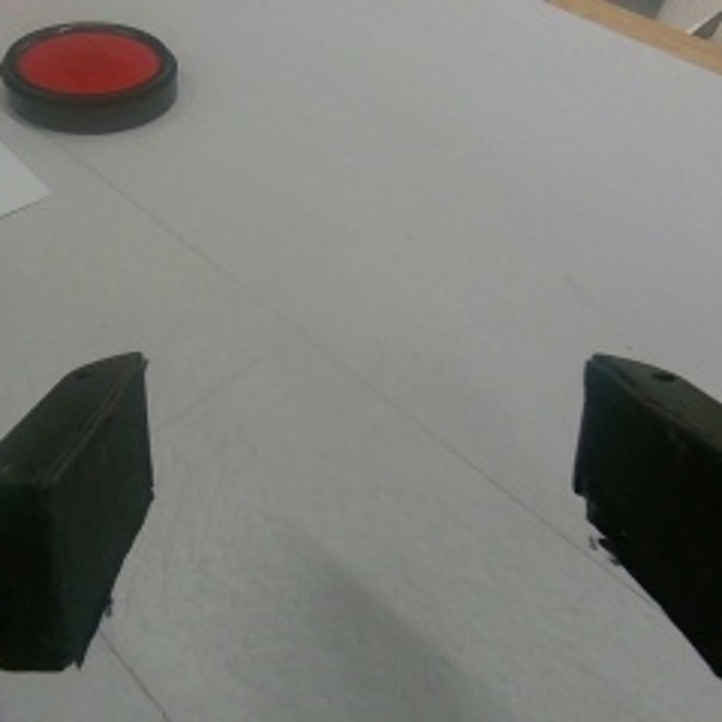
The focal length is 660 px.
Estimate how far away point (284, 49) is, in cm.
31.2
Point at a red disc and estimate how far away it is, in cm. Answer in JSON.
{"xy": [82, 64], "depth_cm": 26.1}
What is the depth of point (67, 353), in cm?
18.1
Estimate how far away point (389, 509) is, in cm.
15.9
